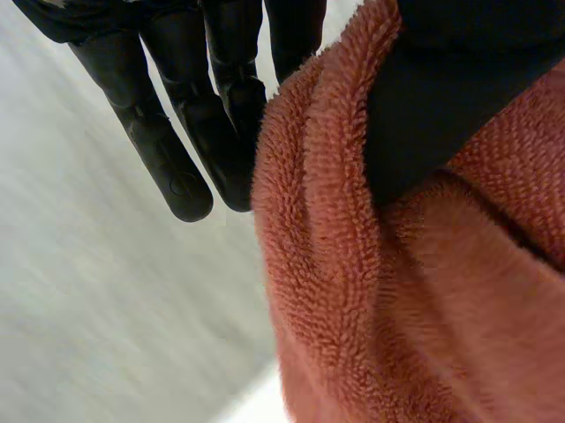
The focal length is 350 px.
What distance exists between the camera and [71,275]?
1.543 feet

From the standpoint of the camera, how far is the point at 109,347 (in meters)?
0.471

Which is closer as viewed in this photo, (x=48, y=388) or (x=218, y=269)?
(x=48, y=388)

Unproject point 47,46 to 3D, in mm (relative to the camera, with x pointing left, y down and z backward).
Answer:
(362, -258, -526)

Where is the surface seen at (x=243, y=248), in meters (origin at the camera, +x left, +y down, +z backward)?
(0.069, 0.059, -0.593)

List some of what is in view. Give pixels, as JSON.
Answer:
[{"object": "towel", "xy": [397, 292]}]

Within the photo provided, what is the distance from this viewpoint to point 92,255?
1.599 ft

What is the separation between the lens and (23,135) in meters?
0.484

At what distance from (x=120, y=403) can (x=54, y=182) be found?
318 millimetres

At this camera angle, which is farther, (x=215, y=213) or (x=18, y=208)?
(x=215, y=213)

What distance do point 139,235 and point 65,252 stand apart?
3.87 inches

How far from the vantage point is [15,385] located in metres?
0.418

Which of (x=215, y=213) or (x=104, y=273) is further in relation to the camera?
(x=215, y=213)

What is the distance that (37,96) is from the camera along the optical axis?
19.83 inches

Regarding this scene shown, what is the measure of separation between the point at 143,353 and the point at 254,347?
16.9 cm

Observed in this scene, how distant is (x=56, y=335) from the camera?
1.467ft

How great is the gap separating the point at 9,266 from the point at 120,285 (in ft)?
0.443

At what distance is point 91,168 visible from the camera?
51.4cm
